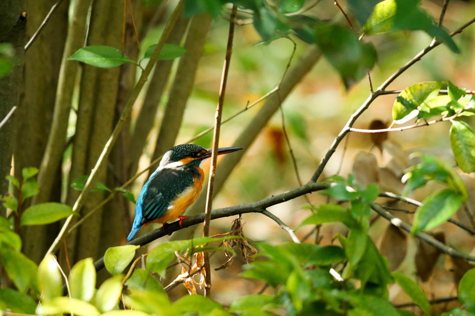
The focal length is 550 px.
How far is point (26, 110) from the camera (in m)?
0.683
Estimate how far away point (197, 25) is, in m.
0.693
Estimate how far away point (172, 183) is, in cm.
68.5
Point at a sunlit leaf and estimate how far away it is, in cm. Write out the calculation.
Position in the image: (100, 56)
Edge pixels: (68, 58), (131, 60)
Apparent span = √((131 − 68)² + (60 − 58)²) = 63 px
Physical span ≈ 6.3 cm
Distance from the camera = focal length × physical span / apparent span = 550 × 6.3 / 63 = 55.0 cm
